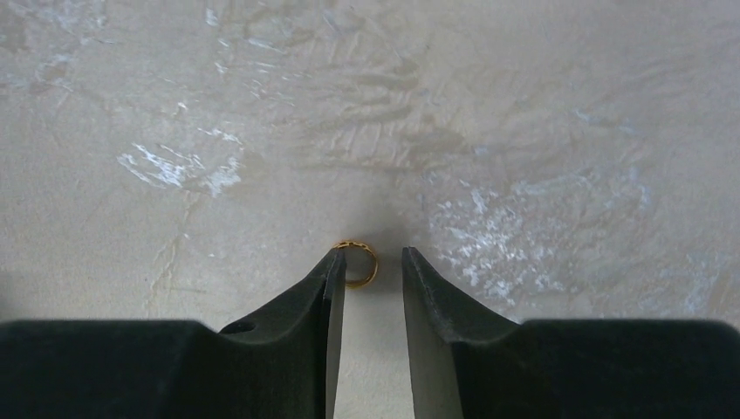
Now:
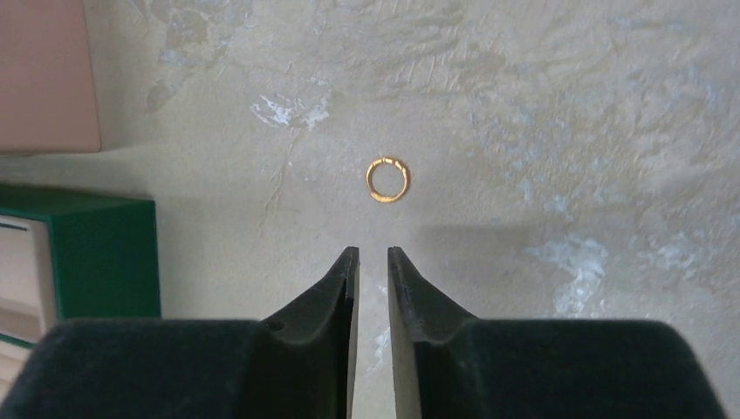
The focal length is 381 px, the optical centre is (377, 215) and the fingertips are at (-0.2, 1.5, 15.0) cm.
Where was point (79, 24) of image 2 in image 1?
out of view
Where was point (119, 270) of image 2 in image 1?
out of view
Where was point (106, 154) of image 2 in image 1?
out of view
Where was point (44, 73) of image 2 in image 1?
out of view
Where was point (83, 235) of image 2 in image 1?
out of view
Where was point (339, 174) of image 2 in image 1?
[256, 251]
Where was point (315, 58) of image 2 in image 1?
[218, 104]
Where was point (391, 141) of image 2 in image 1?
[324, 218]
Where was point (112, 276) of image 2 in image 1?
out of view
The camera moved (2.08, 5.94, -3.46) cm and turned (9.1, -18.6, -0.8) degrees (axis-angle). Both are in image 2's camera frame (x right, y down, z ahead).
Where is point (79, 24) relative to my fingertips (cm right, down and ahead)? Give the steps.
In image 1: out of view, so can't triangulate
Estimated depth ≈ 22.3 cm
Right of the camera ≈ -17.7 cm
Down from the camera ≈ -11.4 cm
Offset = (right, down, depth) - fingertips = (-17.7, -11.4, 22.3) - (-0.2, 1.5, 15.0) = (-17.5, -12.9, 7.3) cm
Between the fingers? no
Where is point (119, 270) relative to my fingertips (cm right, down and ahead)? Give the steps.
In image 1: out of view, so can't triangulate
Estimated depth ≈ 21.3 cm
Right of the camera ≈ -14.6 cm
Down from the camera ≈ 3.1 cm
Offset = (right, down, depth) - fingertips = (-14.6, 3.1, 21.3) - (-0.2, 1.5, 15.0) = (-14.4, 1.6, 6.3) cm
Between the fingers? no
